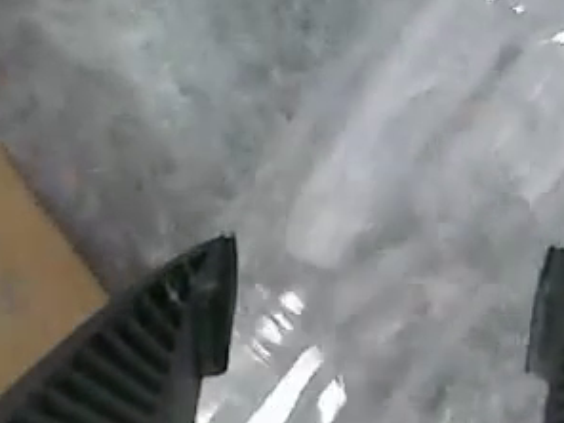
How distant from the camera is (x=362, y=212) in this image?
0.525ft

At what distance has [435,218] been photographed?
158 mm

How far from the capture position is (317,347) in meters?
0.168

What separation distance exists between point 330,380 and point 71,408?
79 mm

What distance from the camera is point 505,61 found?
14.9cm

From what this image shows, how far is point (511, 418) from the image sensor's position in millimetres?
166

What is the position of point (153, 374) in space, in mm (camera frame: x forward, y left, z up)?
(107, 15, -19)

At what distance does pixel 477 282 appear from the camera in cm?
16.0

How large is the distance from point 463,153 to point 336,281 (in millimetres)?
34

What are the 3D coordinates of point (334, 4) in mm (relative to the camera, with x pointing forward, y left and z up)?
(151, -9, 37)

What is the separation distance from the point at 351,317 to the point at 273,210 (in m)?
0.025

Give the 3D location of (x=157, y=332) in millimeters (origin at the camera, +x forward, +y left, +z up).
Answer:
(113, 16, -15)

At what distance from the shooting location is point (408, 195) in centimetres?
15.8

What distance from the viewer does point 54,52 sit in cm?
16.2

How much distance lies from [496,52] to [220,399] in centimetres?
8.6

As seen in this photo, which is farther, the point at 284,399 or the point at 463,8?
the point at 284,399

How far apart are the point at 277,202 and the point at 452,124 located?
0.117ft

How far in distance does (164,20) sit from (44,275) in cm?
5.1

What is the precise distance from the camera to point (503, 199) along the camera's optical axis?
15.5 cm
